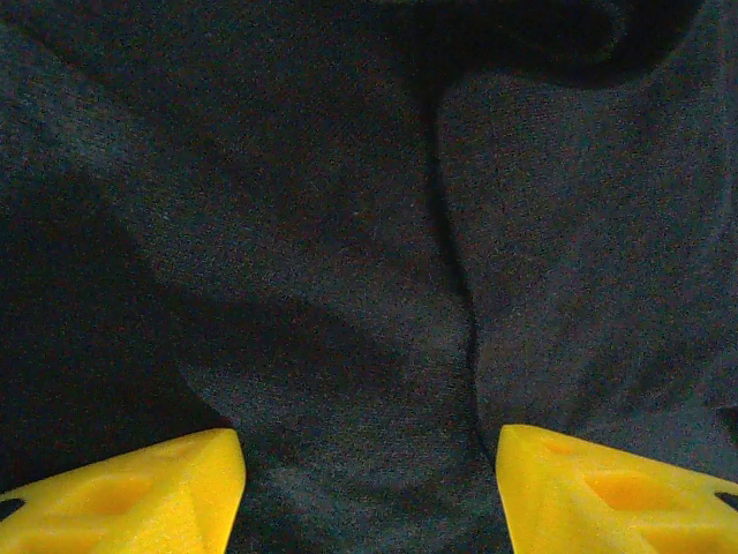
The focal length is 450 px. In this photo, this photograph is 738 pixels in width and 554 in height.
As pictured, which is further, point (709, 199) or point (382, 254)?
point (709, 199)

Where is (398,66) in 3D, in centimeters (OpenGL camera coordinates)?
(0.7, 4.0, -8.5)

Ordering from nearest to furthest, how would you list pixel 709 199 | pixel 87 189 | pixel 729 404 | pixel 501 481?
pixel 87 189 < pixel 501 481 < pixel 709 199 < pixel 729 404

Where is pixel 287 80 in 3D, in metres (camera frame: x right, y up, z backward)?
(-0.013, 0.034, -0.077)

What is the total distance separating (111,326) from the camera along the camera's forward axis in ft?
0.239

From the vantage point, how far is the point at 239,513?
0.300ft

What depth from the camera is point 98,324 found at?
2.83 inches

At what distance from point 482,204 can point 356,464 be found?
6.5cm

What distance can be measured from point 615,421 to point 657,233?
0.203ft

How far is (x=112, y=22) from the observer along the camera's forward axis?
2.50 inches

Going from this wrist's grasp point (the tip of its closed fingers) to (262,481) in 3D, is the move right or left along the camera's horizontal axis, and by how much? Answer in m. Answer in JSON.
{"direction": "left", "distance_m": 0.021}

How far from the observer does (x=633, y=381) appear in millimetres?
143

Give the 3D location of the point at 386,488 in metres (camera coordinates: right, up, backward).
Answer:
(0.006, -0.050, -0.108)

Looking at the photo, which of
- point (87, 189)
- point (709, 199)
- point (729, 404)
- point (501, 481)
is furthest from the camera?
point (729, 404)

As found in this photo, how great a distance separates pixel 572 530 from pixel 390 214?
0.061 metres

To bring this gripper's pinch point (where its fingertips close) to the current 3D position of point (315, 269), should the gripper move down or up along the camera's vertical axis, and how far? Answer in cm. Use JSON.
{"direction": "up", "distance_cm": 3.7}

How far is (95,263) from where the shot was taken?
7.0cm

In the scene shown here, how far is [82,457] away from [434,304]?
0.073 meters

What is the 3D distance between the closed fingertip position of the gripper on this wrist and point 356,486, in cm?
1.7

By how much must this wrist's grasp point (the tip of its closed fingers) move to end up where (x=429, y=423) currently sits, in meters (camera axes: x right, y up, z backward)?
(0.015, 0.000, -0.016)

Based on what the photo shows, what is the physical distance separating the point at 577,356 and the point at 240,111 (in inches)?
4.30

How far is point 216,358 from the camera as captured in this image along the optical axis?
82 millimetres

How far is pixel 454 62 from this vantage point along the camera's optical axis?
0.087m

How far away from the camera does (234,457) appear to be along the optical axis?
0.091 m

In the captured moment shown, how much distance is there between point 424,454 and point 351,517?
0.023 metres

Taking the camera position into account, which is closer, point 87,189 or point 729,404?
point 87,189
